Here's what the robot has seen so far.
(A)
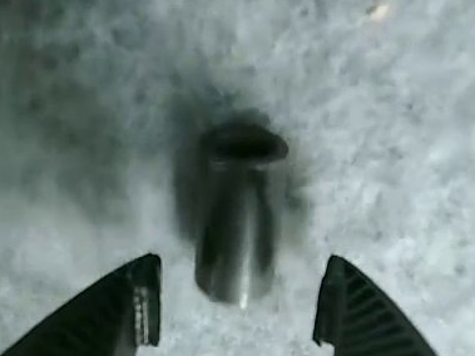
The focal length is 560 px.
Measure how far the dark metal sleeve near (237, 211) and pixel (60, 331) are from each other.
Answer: 0.038 meters
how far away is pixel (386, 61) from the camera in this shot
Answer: 0.112 meters
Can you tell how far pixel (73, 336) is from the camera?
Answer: 0.098 meters
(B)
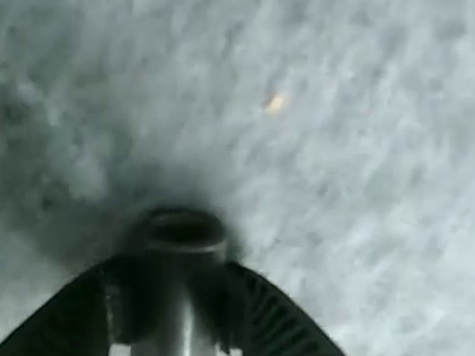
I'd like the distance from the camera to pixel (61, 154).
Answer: 0.105 meters
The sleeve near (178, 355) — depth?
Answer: 0.112 meters
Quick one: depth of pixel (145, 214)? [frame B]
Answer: 0.112 meters
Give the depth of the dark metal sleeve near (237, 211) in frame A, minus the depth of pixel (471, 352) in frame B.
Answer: -0.020 meters
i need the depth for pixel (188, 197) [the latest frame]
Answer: 0.111 meters
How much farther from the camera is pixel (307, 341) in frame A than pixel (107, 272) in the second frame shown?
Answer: 0.033 meters
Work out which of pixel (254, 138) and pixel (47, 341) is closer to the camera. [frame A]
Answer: Pixel (47, 341)
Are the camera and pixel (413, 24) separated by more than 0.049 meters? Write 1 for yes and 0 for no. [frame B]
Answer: 1
